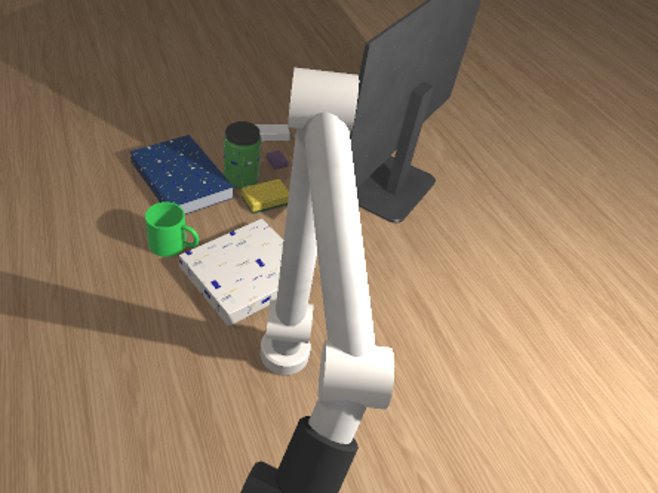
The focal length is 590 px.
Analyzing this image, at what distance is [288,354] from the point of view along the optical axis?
3.398 ft

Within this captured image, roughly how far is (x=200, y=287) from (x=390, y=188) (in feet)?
1.751

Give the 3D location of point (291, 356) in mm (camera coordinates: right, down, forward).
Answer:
(-67, 192, 1039)

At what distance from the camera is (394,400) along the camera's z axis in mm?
1048

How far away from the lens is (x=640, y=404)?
111.8 cm

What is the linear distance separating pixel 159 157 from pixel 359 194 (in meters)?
0.481

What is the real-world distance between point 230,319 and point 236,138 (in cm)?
42.3

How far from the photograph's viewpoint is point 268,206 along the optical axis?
4.398 feet

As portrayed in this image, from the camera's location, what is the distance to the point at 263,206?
52.39 inches

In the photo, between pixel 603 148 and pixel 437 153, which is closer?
pixel 437 153

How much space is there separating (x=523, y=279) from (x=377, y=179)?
41.1 centimetres

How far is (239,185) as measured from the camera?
4.506ft

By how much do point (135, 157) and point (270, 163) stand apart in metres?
0.324

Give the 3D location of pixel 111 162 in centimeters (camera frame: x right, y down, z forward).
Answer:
(-52.2, -20.3, 139.3)

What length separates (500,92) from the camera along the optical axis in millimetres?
1869

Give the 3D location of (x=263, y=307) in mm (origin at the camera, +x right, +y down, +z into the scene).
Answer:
(-128, 118, 1145)

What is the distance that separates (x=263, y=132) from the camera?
4.993 ft

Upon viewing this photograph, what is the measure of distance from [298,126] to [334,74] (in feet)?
0.228

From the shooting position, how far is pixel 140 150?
1385 mm
